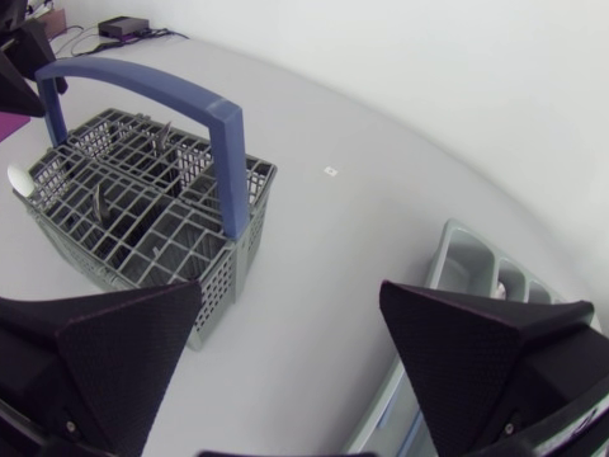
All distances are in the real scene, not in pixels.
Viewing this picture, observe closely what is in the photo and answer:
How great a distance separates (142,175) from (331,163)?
0.31 metres

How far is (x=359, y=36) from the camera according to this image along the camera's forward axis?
0.51 meters

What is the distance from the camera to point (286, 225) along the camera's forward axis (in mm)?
356

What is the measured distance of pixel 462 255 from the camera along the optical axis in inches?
13.83

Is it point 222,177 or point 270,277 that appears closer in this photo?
point 222,177

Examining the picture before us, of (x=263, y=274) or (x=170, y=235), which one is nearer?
(x=170, y=235)

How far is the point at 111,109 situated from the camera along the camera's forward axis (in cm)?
24.8

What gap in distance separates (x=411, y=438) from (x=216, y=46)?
969mm

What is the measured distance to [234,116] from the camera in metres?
0.12

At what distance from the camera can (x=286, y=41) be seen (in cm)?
61.0

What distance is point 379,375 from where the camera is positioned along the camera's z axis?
263mm

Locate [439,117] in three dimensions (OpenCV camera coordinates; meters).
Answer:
(0.293, -0.234, 0.539)

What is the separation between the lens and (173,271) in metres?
0.17

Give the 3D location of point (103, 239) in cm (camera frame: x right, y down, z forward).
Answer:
(-13.4, 0.9, 16.0)

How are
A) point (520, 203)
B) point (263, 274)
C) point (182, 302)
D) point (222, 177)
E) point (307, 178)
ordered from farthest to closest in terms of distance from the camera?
point (520, 203) → point (307, 178) → point (263, 274) → point (222, 177) → point (182, 302)

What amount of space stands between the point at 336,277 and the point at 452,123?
0.45 meters

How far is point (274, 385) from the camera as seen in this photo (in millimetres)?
240

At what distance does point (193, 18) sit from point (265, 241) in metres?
0.82

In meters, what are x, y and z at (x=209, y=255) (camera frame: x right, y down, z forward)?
(-0.062, 0.018, 0.184)

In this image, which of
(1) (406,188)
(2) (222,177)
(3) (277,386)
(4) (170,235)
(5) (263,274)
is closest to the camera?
(2) (222,177)

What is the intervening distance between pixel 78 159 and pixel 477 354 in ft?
0.98

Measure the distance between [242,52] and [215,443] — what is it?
856mm
